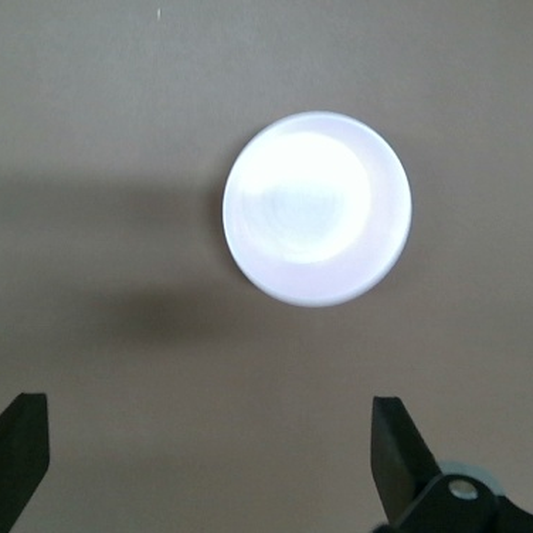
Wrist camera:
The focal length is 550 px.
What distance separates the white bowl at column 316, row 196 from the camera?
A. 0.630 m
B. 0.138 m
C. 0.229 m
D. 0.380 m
D.
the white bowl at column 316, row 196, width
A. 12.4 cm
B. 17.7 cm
A.
